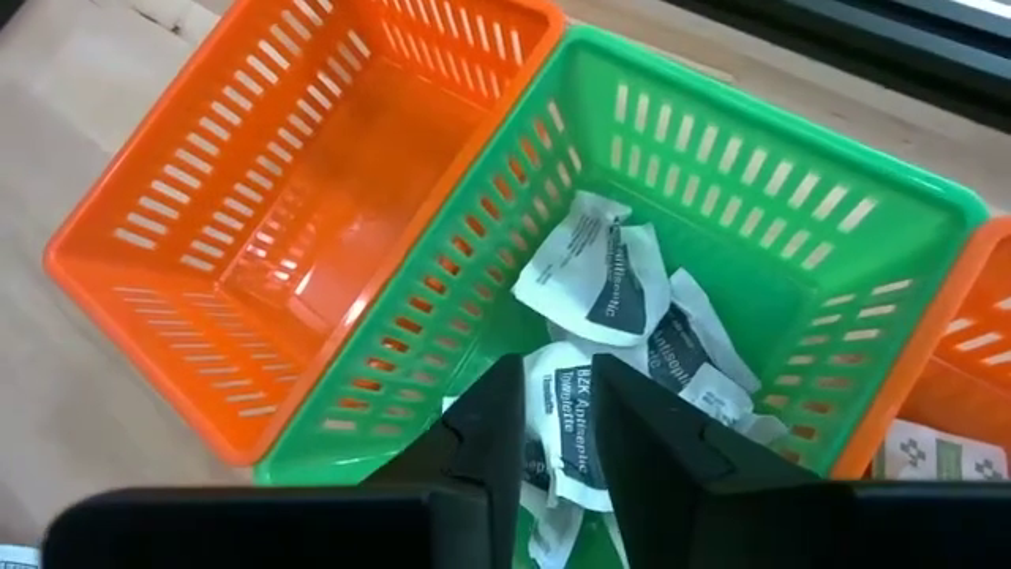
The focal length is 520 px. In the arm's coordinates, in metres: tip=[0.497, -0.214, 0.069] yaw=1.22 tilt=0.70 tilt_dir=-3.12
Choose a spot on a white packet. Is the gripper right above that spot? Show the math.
White packet: at (572, 425)
Going straight down, the gripper lands at: (604, 395)
Offset right in the picture ~ -0.007 m
Offset up in the picture ~ -0.010 m
Picture right, in the arm's axes = (cos(yaw), sin(yaw)) = (cos(1.22), sin(1.22)) = (0.344, 0.939)
Picture up, in the arm's axes = (-sin(yaw), cos(yaw)) = (-0.939, 0.344)
Move = offset right * picture right + offset up * picture up = -0.007 * (0.344, 0.939) + (-0.010) * (-0.939, 0.344) = (0.007, -0.010) m
New position = tip + move = (0.497, -0.214) + (0.007, -0.010) = (0.504, -0.224) m
Length of the move = sqrt(0.007**2 + (-0.010)**2) = 0.012 m
Lined up (within 0.02 m)? 0.012 < 0.02, so yes
